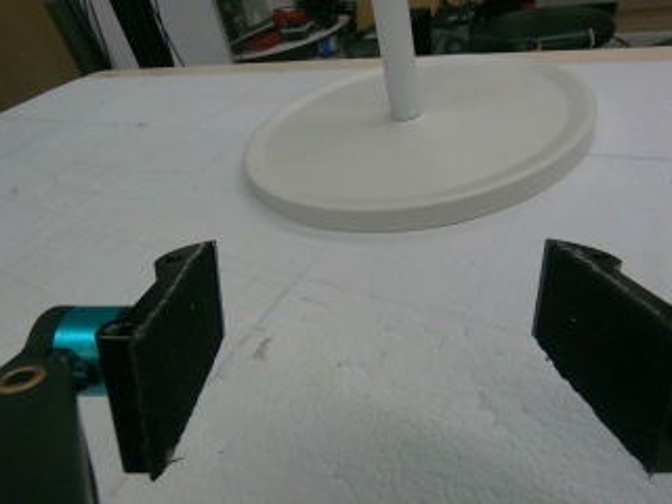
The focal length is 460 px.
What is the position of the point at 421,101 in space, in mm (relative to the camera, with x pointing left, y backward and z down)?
(-51, -273, -90)

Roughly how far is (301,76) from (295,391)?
0.35 m

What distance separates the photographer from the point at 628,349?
7.1 cm

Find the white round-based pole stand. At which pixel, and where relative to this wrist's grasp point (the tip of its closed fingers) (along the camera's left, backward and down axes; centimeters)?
(423, 135), offset (-4.0, -14.0, -7.1)

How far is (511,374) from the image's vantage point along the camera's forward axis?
0.455 feet

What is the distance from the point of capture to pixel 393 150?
0.25m

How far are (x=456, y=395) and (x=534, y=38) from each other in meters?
1.07

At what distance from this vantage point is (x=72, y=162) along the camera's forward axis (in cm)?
37.8

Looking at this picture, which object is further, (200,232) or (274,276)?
(200,232)

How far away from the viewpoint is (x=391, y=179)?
0.22 meters

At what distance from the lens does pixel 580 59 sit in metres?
0.32

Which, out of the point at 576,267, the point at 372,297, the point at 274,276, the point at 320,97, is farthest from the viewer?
the point at 320,97

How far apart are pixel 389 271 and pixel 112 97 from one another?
479 millimetres

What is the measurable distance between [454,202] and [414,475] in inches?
4.53

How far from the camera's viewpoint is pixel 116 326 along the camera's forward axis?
68 millimetres

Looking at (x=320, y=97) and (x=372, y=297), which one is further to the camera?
(x=320, y=97)

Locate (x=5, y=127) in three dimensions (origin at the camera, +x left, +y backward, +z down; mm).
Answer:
(390, -530, -148)

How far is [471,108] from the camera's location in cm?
26.6
